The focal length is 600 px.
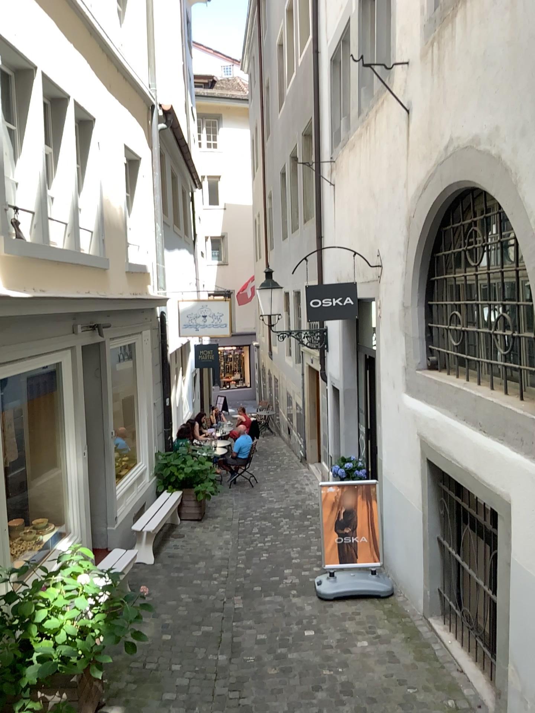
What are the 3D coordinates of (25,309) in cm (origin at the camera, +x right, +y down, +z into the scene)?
(-185, -34, 453)

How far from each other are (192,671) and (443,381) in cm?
302

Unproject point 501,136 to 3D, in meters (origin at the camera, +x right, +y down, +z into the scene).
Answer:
(1.34, -1.25, 3.43)

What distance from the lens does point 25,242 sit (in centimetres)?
487

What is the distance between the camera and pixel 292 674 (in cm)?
459

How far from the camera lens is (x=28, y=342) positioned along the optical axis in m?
4.91

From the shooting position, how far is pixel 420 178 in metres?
4.73

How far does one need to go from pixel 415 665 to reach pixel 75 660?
2.61m

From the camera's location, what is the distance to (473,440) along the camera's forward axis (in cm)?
418

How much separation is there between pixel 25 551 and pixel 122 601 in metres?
1.08

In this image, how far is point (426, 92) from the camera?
15.1 ft

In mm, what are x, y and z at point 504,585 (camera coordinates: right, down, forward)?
(1502, 1469, 3799)

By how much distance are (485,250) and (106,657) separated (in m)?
3.81

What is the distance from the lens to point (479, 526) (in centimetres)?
423

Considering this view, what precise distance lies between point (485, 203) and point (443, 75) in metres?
0.97

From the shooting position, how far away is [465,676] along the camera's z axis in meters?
4.50

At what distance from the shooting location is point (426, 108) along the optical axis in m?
4.61
